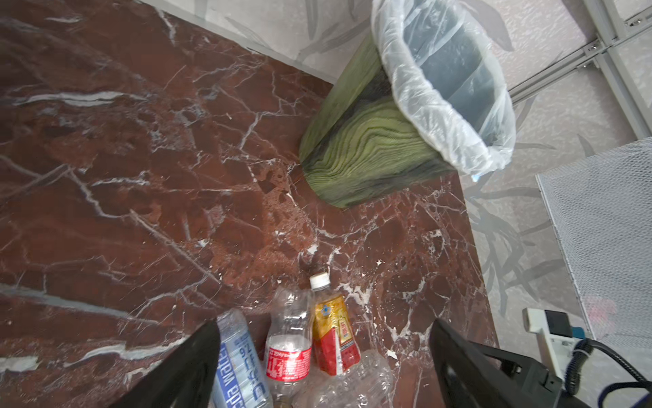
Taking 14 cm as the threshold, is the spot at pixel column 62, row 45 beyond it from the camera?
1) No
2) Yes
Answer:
2
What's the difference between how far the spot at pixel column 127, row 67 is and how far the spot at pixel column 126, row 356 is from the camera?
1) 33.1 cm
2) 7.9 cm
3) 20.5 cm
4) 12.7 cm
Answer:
2
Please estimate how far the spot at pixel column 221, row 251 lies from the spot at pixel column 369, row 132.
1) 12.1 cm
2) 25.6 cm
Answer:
2
